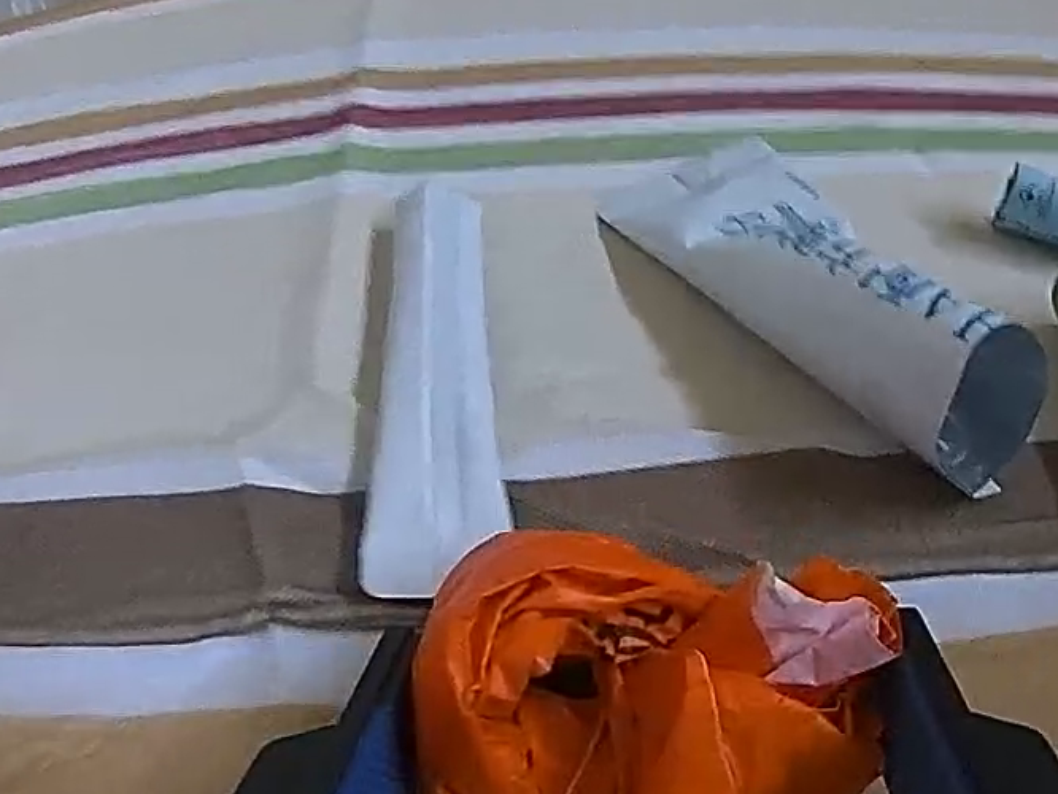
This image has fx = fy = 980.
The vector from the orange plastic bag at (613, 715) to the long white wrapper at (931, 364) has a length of 7.4 cm.
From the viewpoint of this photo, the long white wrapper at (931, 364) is 13.9 cm away.
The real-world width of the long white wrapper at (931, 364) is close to 2.3 cm.
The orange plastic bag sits 9.4 cm from the camera.
